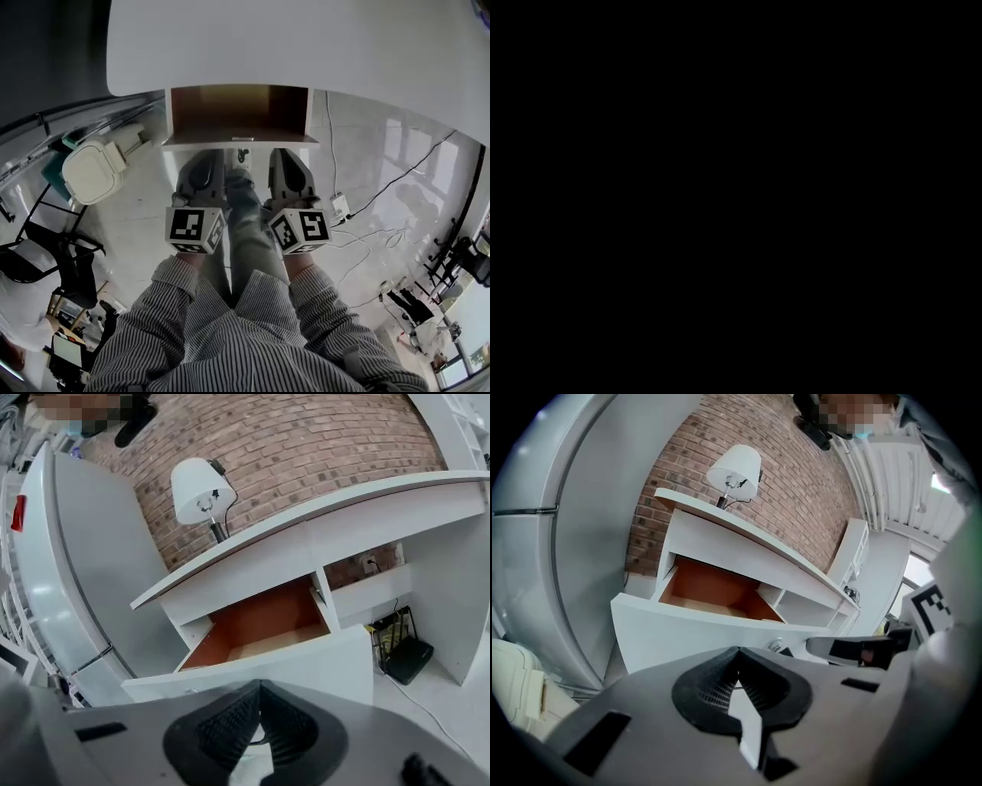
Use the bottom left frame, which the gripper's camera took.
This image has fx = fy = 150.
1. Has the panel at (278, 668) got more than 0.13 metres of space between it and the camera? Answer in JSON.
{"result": false}
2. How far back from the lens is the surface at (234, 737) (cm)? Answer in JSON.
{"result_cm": 6.6}
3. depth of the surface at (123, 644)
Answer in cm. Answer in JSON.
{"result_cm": 41.1}
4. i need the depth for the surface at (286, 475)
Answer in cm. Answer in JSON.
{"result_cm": 68.7}
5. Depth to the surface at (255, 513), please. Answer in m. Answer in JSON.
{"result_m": 0.760}
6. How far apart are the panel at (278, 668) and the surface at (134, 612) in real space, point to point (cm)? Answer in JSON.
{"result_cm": 60.5}
